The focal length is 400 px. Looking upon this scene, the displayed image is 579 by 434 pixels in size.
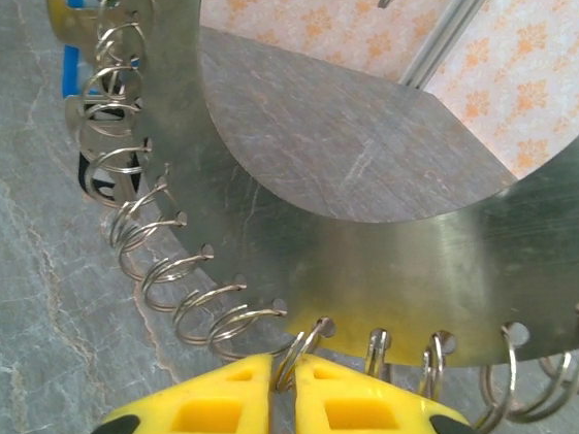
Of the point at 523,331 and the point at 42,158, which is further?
the point at 42,158

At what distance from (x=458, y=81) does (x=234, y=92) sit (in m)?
0.507

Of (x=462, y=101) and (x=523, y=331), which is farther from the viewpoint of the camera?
(x=462, y=101)

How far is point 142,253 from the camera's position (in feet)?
0.803

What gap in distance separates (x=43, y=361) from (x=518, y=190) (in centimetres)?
20.1

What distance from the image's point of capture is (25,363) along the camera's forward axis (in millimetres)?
177

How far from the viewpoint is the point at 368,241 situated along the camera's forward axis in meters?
0.088

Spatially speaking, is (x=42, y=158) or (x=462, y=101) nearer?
(x=42, y=158)

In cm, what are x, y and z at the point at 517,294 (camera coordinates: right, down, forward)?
(4.1, 1.4, 7.3)

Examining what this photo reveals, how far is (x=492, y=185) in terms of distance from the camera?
1.882 ft

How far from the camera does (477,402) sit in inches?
10.72

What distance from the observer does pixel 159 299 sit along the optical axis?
22.7 centimetres

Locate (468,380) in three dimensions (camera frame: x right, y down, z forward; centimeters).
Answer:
(12.6, 11.6, 28.3)

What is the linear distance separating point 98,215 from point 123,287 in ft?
0.182

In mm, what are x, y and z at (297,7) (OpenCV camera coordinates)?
(13, -341, 656)

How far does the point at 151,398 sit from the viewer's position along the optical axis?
6.9cm

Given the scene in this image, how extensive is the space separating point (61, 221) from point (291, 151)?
230 millimetres

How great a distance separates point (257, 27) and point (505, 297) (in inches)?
26.50

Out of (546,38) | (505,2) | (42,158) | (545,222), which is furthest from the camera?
(505,2)

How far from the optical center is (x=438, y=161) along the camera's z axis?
55.4 centimetres

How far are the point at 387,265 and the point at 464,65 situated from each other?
31.25 inches

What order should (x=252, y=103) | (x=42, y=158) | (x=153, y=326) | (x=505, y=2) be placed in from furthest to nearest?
1. (x=505, y=2)
2. (x=252, y=103)
3. (x=42, y=158)
4. (x=153, y=326)

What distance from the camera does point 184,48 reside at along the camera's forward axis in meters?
0.103
